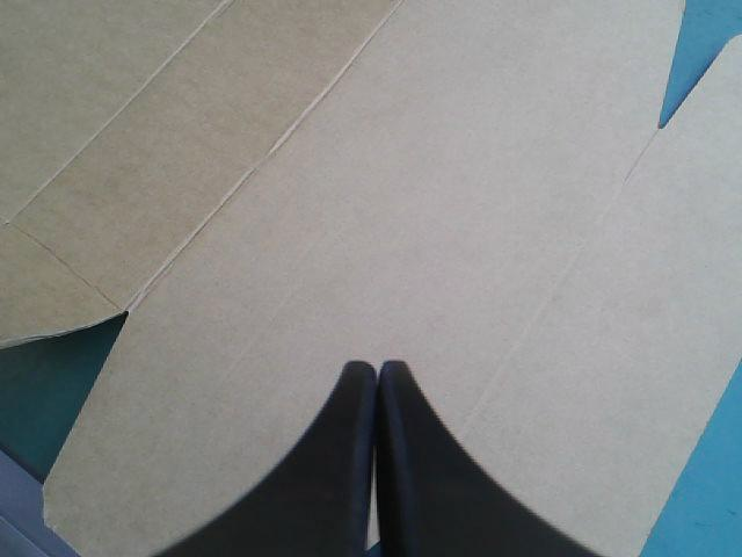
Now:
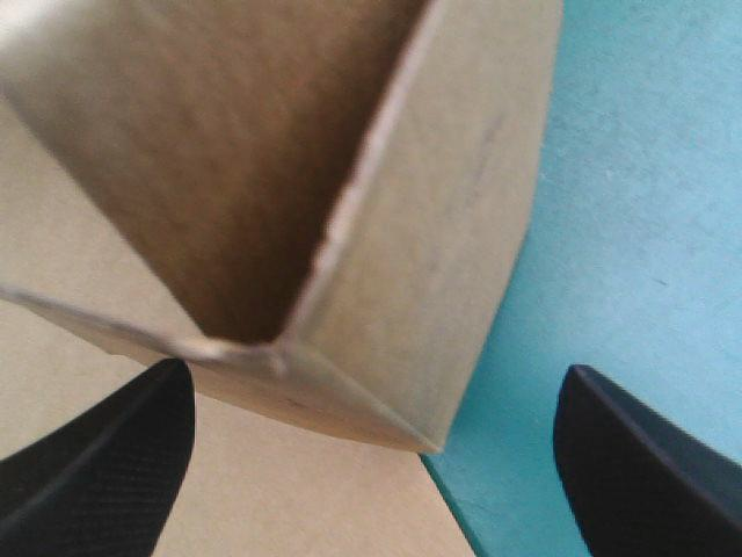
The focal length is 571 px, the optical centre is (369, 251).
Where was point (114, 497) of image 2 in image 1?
on the gripper
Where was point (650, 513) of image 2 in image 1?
on the gripper
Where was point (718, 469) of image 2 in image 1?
on the gripper
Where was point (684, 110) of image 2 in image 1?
[574, 37]
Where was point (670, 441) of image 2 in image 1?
on the gripper
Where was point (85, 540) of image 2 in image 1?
on the gripper
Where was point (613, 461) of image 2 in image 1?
on the gripper
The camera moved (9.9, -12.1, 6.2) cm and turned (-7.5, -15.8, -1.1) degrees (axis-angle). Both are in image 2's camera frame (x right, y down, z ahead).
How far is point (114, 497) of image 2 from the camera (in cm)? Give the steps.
Same point in image 1: it moves with the camera, so can't triangulate
Estimated depth ≈ 8.8 cm
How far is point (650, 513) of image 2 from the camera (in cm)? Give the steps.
Same point in image 1: it moves with the camera, so can't triangulate
Estimated depth ≈ 8.6 cm
